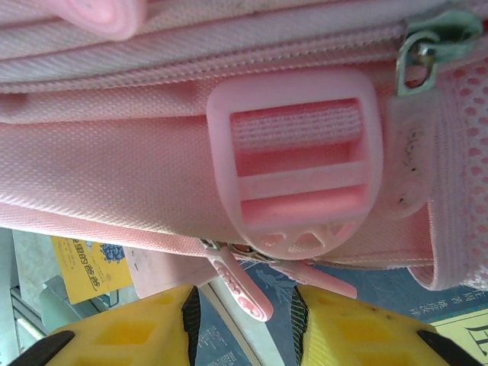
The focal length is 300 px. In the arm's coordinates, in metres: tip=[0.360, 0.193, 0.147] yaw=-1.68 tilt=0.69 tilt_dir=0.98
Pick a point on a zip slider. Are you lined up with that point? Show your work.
Zip slider: at (248, 295)
Spot straight below the gripper: (251, 295)
Error right in the image ≈ -0.002 m
Error up in the image ≈ 0.000 m
Image right, in the arm's axes = (cos(yaw), sin(yaw)) = (cos(-1.68), sin(-1.68)) = (-0.109, -0.994)
Image up, in the arm's axes = (-sin(yaw), cos(yaw)) = (0.994, -0.109)
Move = error right × image right + error up × image up = -0.002 × (-0.109, -0.994) + 0.000 × (0.994, -0.109) = (0.000, 0.002) m
New position = tip + move = (0.360, 0.193) + (0.000, 0.002) = (0.360, 0.195) m
Distance to move = √(0.000² + 0.002²) = 0.002 m
Lined up (within 0.02 m)? 0.002 < 0.02, so yes
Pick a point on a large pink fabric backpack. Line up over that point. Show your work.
Large pink fabric backpack: at (303, 131)
Spot straight below the gripper: (251, 295)
Error right in the image ≈ 0.022 m
Error up in the image ≈ 0.052 m
Image right, in the arm's axes = (cos(yaw), sin(yaw)) = (cos(-1.68), sin(-1.68)) = (-0.109, -0.994)
Image up, in the arm's axes = (-sin(yaw), cos(yaw)) = (0.994, -0.109)
Move = error right × image right + error up × image up = 0.022 × (-0.109, -0.994) + 0.052 × (0.994, -0.109) = (0.049, -0.028) m
New position = tip + move = (0.360, 0.193) + (0.049, -0.028) = (0.409, 0.165) m
Distance to move = √(0.049² + (-0.028)²) = 0.056 m
Lined up to begin with (within 0.02 m)? 0.056 ≥ 0.02, so no
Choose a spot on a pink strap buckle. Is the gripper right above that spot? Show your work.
Pink strap buckle: at (285, 110)
Spot straight below the gripper: (251, 295)
Error right in the image ≈ 0.019 m
Error up in the image ≈ 0.055 m
Image right, in the arm's axes = (cos(yaw), sin(yaw)) = (cos(-1.68), sin(-1.68)) = (-0.109, -0.994)
Image up, in the arm's axes = (-sin(yaw), cos(yaw)) = (0.994, -0.109)
Move = error right × image right + error up × image up = 0.019 × (-0.109, -0.994) + 0.055 × (0.994, -0.109) = (0.053, -0.025) m
New position = tip + move = (0.360, 0.193) + (0.053, -0.025) = (0.413, 0.168) m
Distance to move = √(0.053² + (-0.025)²) = 0.059 m
Lined up (within 0.02 m)? 0.059 ≥ 0.02, so no
